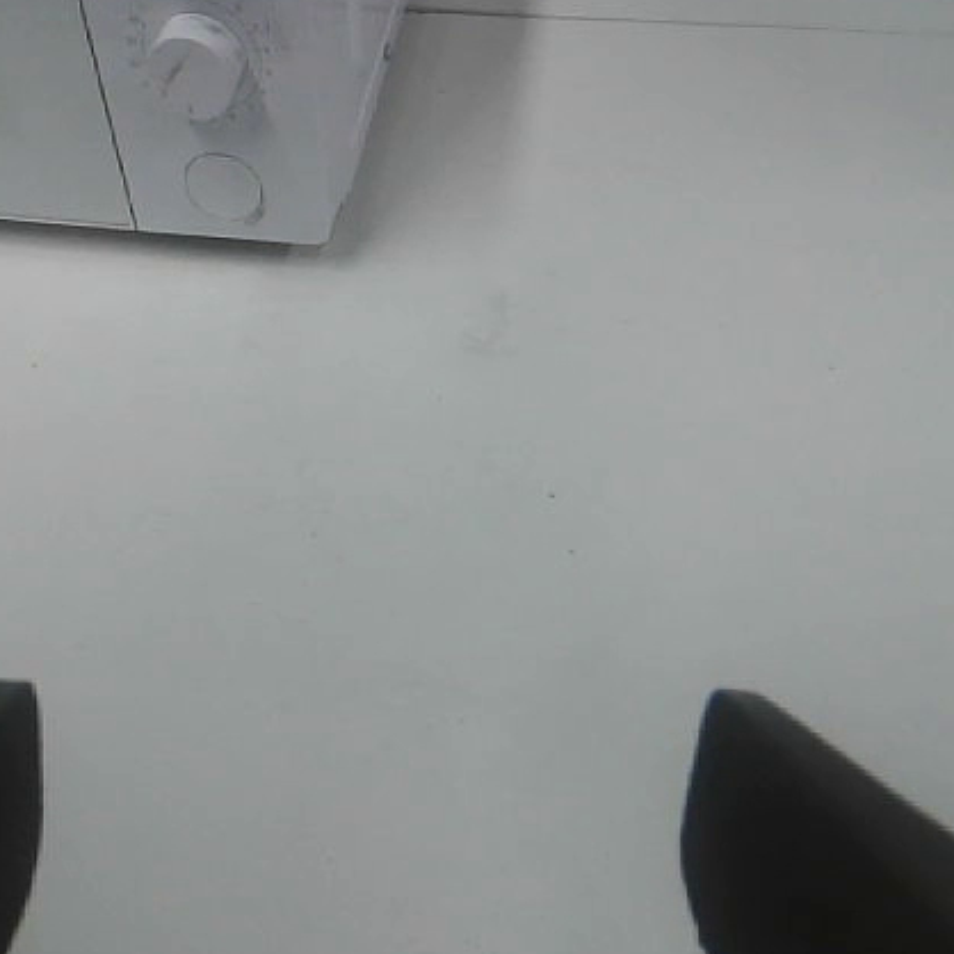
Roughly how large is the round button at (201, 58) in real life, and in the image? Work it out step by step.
Physical span ≈ 3.8 cm
Edges: (170, 106), (223, 26)
Span in the image = √((223 - 170)² + (106 - 26)²) = 96 px
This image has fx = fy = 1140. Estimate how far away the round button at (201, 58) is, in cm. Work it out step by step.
Distance from the camera = focal length · physical span / span in the image = 1140 · 3.8 / 96 = 45.1 cm
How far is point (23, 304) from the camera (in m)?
0.529
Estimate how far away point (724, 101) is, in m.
0.608
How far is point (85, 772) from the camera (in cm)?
37.9
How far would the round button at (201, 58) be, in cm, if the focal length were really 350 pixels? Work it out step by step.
Distance from the camera = focal length · physical span / span in the image = 350 · 3.8 / 96 = 13.9 cm
